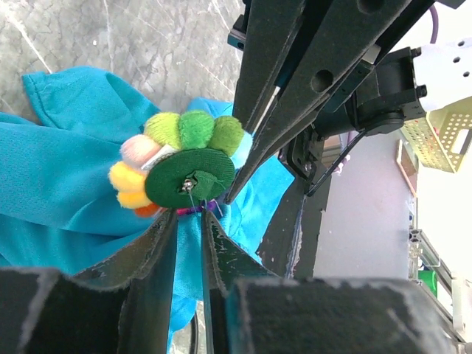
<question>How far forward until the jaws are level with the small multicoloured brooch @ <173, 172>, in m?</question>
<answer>0.006 m</answer>
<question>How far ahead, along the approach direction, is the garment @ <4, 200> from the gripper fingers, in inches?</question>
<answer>0.4 in</answer>
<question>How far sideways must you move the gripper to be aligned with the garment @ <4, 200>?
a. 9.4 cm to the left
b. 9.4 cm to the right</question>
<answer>a</answer>
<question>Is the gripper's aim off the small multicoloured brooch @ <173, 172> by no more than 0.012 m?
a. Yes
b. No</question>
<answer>b</answer>
